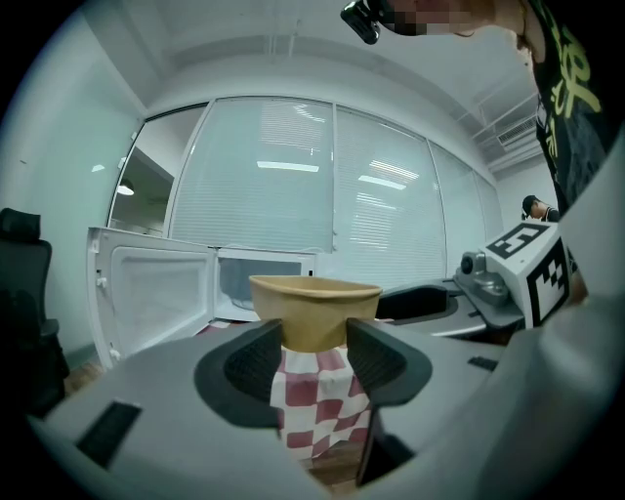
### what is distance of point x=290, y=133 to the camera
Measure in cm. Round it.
The camera is 92 cm from point x=290, y=133.

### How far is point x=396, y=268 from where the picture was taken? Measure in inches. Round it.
Roughly 38 in from the viewpoint.

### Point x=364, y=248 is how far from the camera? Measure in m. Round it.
Its depth is about 0.93 m.

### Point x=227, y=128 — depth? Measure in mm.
Roughly 848 mm from the viewpoint.

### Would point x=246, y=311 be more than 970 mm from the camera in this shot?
No

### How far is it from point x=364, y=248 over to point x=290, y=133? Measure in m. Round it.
They're about 0.99 m apart.

